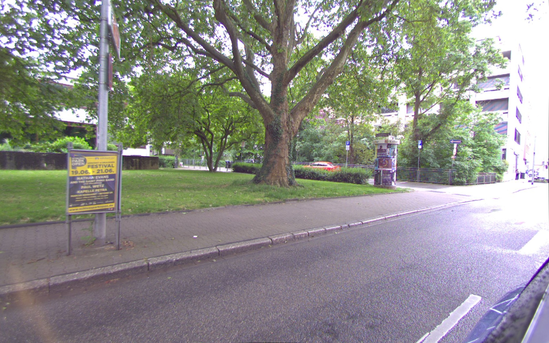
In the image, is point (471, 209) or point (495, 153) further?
point (495, 153)

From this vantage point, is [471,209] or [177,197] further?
[471,209]

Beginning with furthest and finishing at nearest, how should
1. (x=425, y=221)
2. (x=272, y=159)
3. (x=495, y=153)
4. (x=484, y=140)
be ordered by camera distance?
1. (x=495, y=153)
2. (x=484, y=140)
3. (x=272, y=159)
4. (x=425, y=221)

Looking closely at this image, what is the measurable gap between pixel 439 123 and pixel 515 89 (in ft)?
72.8

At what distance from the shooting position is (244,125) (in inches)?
1185

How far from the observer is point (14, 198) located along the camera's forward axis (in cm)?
755

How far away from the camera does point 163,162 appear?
114ft

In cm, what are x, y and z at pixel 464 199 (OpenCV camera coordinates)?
(908, 143, 1329)

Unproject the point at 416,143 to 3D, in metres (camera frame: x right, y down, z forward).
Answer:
(12.92, -2.13, 25.13)

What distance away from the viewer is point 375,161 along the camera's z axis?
16767 mm

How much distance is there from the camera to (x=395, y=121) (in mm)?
41712

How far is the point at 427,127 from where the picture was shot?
25576 mm

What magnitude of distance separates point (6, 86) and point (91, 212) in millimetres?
11893

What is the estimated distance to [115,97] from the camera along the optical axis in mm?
13895

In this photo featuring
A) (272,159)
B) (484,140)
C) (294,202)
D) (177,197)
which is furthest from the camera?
(484,140)

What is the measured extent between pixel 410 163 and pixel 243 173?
1529 cm

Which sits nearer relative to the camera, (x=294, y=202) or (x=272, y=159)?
(x=294, y=202)

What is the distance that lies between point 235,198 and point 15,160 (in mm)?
19371

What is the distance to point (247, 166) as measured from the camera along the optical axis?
28.9 m

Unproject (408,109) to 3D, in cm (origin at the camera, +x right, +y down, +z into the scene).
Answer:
(2076, -861, 4290)

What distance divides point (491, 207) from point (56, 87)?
17.4 meters

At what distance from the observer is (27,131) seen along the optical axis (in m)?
12.8

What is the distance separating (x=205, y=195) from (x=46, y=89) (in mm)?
7967
